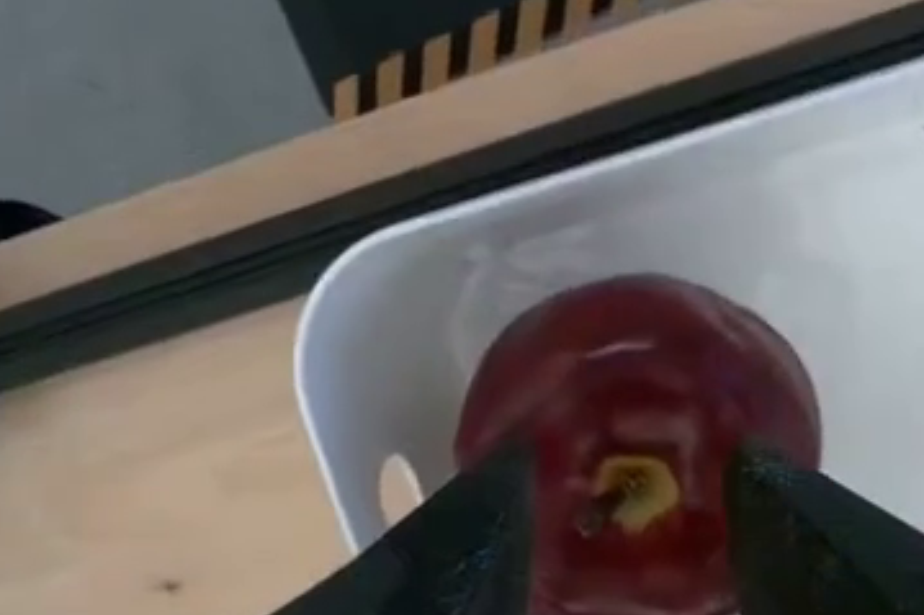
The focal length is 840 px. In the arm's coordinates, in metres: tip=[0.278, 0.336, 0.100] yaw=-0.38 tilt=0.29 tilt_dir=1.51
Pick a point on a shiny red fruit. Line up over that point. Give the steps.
Shiny red fruit: at (642, 454)
Spot straight below the gripper: (625, 429)
Offset right in the picture: about 0.003 m
Offset up in the picture: about -0.004 m
Picture right, in the arm's axes = (cos(yaw), sin(yaw)) = (cos(-0.38), sin(-0.38)) = (0.929, -0.371)
Picture up, in the arm's axes = (-sin(yaw), cos(yaw)) = (0.371, 0.929)
Move = offset right * picture right + offset up * picture up = 0.003 * (0.929, -0.371) + (-0.004) * (0.371, 0.929) = (0.001, -0.005) m
New position = tip + move = (0.278, 0.336) + (0.001, -0.005) = (0.279, 0.331) m
Length of the move = sqrt(0.001^2 + (-0.005)^2) = 0.005 m
Lined up already (within 0.02 m)? 0.005 < 0.02, so yes
